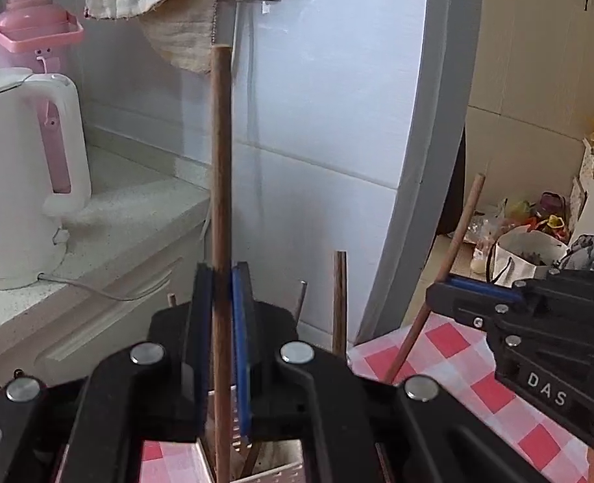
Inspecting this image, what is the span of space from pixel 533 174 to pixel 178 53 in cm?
219.5

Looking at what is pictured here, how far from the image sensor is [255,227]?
68.0 cm

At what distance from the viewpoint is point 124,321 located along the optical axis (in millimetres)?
610

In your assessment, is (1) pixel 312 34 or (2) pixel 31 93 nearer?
(2) pixel 31 93

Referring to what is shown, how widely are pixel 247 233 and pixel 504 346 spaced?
1.892 ft

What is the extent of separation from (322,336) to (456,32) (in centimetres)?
57.3

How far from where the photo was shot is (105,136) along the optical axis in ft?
2.46

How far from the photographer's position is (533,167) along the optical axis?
202.0 cm

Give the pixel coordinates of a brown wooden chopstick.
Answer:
[222,205]

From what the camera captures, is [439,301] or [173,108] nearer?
[439,301]

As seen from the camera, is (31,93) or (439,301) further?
(31,93)

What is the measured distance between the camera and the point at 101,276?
48.8 centimetres

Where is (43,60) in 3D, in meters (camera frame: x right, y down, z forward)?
(-0.347, -0.245, 0.431)

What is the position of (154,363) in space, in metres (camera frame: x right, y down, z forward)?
(-0.028, 0.026, 0.077)

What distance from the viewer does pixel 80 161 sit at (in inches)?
15.72

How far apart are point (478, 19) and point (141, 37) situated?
583 mm

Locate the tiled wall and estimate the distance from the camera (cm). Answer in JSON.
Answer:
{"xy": [341, 74], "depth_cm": 48.1}

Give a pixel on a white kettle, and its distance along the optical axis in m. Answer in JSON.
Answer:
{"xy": [2, 165], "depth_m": 0.340}

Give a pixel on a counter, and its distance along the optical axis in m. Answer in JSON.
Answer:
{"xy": [106, 218], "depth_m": 0.565}

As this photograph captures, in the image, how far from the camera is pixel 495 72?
73.54 inches

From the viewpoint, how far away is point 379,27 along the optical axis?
0.43 meters
